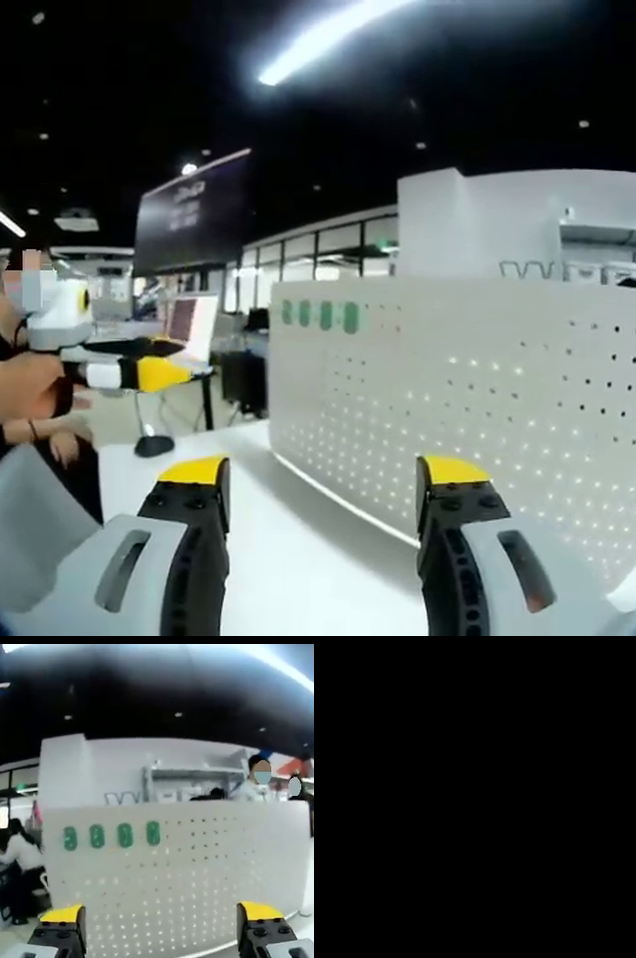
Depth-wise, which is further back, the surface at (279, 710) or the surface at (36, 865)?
The surface at (279, 710).

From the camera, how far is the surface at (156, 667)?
1.67 metres.

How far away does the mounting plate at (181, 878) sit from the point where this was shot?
0.33 metres.

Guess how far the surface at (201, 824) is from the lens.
0.35 metres.

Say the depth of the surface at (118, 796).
2.74 metres.

